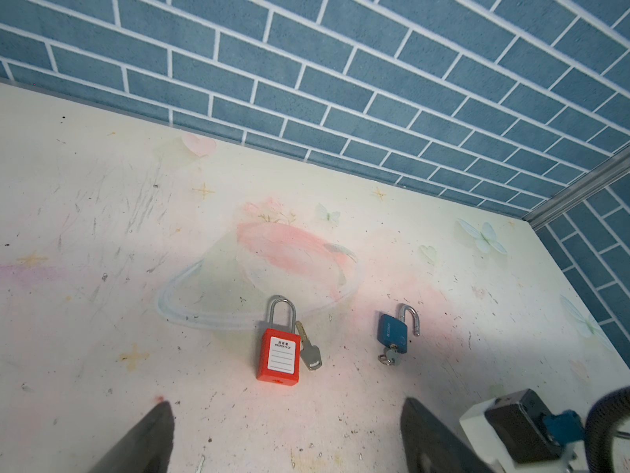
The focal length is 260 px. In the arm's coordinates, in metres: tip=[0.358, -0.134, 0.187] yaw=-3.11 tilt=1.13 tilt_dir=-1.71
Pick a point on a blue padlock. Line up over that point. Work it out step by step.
Blue padlock: at (393, 330)
Where the gripper would land: (211, 445)
Error right in the picture ≈ 0.209 m
Error up in the picture ≈ 0.112 m
Picture right, in the arm's axes = (cos(yaw), sin(yaw)) = (cos(-3.11), sin(-3.11)) = (-1.000, -0.032)
Picture up, in the arm's axes = (-sin(yaw), cos(yaw)) = (0.032, -1.000)
Move = error right · picture right + error up · picture up = 0.209 · (-1.000, -0.032) + 0.112 · (0.032, -1.000) = (-0.205, -0.119) m
Goal = tip + move = (0.358, -0.134) + (-0.205, -0.119) = (0.153, -0.253) m
Length of the move = √((-0.205)² + (-0.119)²) = 0.237 m
Already lined up (within 0.02 m)? 0.237 ≥ 0.02, so no
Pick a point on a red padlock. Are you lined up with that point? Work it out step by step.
Red padlock: at (278, 363)
Where the gripper would land: (211, 445)
Error right in the picture ≈ 0.052 m
Error up in the picture ≈ 0.061 m
Picture right, in the arm's axes = (cos(yaw), sin(yaw)) = (cos(-3.11), sin(-3.11)) = (-1.000, -0.032)
Picture up, in the arm's axes = (-sin(yaw), cos(yaw)) = (0.032, -1.000)
Move = error right · picture right + error up · picture up = 0.052 · (-1.000, -0.032) + 0.061 · (0.032, -1.000) = (-0.050, -0.063) m
Goal = tip + move = (0.358, -0.134) + (-0.050, -0.063) = (0.308, -0.197) m
Length of the move = √((-0.050)² + (-0.063)²) = 0.080 m
Lined up (within 0.02 m)? 0.080 ≥ 0.02, so no
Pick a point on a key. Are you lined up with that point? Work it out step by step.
Key: at (309, 353)
Where the gripper would land: (211, 445)
Error right in the picture ≈ 0.096 m
Error up in the picture ≈ 0.080 m
Picture right, in the arm's axes = (cos(yaw), sin(yaw)) = (cos(-3.11), sin(-3.11)) = (-1.000, -0.032)
Picture up, in the arm's axes = (-sin(yaw), cos(yaw)) = (0.032, -1.000)
Move = error right · picture right + error up · picture up = 0.096 · (-1.000, -0.032) + 0.080 · (0.032, -1.000) = (-0.093, -0.083) m
Goal = tip + move = (0.358, -0.134) + (-0.093, -0.083) = (0.265, -0.217) m
Length of the move = √((-0.093)² + (-0.083)²) = 0.125 m
Lined up (within 0.02 m)? 0.125 ≥ 0.02, so no
